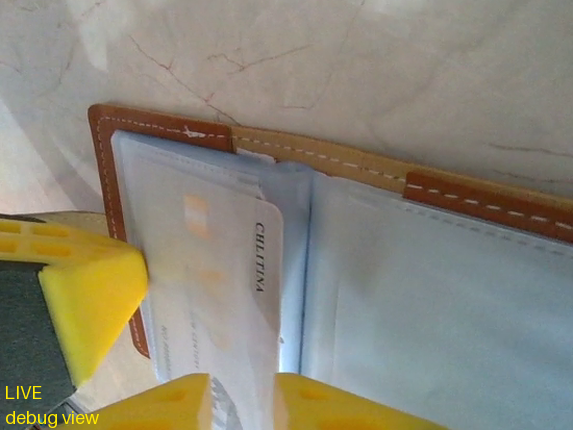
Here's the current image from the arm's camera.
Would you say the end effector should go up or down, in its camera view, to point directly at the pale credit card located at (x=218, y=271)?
Up.

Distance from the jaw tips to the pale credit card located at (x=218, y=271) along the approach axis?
Around 0.025 metres.

